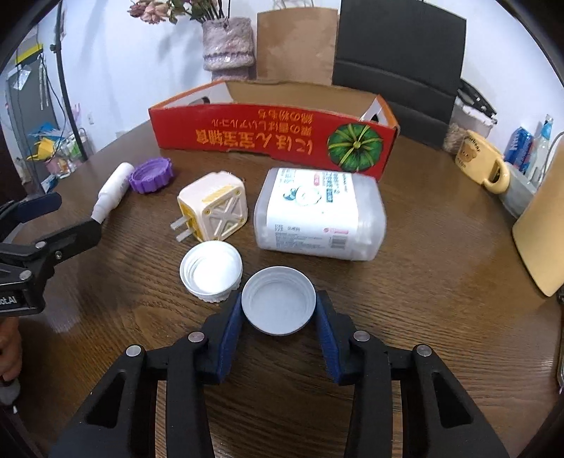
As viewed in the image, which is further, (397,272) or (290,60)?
(290,60)

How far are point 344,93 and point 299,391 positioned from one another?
1.441 ft

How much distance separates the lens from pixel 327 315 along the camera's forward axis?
0.091 m

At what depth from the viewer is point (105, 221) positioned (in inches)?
7.02

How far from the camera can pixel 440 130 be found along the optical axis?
30.2cm

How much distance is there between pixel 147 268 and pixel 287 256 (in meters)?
0.110

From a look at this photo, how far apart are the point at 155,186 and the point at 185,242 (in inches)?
3.43

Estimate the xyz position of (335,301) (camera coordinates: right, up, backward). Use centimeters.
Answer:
(3.6, -4.0, -13.3)

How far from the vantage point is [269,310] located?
0.111 m

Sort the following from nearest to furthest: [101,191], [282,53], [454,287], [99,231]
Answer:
[99,231], [454,287], [101,191], [282,53]

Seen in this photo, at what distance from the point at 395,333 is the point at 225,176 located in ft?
0.535

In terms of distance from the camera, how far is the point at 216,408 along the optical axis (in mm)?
88

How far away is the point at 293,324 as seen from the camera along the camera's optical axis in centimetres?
10.6

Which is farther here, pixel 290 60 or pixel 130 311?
pixel 290 60

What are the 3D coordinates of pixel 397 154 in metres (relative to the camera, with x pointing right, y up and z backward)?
(0.185, 0.133, -0.285)

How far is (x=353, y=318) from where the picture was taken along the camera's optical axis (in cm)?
12.5

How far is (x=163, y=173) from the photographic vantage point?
0.650ft

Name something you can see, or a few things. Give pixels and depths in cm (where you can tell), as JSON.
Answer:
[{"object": "clear cotton swab box", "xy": [318, 213]}, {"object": "cream plug adapter", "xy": [215, 208], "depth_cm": 14.0}, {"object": "smooth white lid", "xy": [278, 305], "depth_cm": 11.3}, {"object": "ribbed white cap", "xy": [210, 271], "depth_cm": 12.8}]
